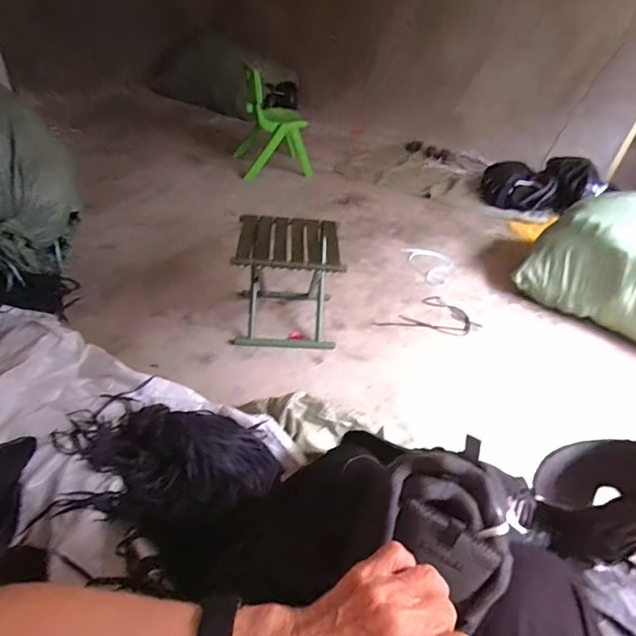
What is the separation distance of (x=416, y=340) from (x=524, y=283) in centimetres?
54.9

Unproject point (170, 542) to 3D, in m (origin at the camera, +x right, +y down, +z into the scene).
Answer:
(-0.263, 0.400, 0.765)

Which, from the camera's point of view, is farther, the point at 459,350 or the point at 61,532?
the point at 459,350

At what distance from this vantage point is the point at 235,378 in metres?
1.188

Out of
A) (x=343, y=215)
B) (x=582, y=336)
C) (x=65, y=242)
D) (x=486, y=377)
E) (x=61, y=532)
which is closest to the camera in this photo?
(x=61, y=532)

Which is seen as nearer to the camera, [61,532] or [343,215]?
[61,532]

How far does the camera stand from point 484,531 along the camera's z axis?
14.70 inches

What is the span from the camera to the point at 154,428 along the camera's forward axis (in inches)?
38.06

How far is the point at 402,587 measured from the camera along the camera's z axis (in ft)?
0.931

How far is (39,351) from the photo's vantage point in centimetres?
117.7

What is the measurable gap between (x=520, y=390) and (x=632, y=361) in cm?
49.9

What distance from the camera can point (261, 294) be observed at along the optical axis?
4.828 ft

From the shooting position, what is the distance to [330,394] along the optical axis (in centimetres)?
119.3

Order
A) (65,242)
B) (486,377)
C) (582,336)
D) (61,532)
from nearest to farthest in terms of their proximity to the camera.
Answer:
(61,532)
(486,377)
(582,336)
(65,242)

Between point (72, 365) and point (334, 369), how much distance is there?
733 millimetres

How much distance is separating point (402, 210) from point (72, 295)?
150.3 cm

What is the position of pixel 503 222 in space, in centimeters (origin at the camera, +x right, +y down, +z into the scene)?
(100.0, -51.5, 230.4)

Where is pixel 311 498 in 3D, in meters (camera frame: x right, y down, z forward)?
(-0.007, 0.196, 0.465)

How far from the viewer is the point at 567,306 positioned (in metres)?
1.542

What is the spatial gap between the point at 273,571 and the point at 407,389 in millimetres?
831

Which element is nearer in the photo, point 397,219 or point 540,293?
point 540,293

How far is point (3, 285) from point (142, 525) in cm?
109.4

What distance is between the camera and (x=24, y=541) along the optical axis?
818 mm
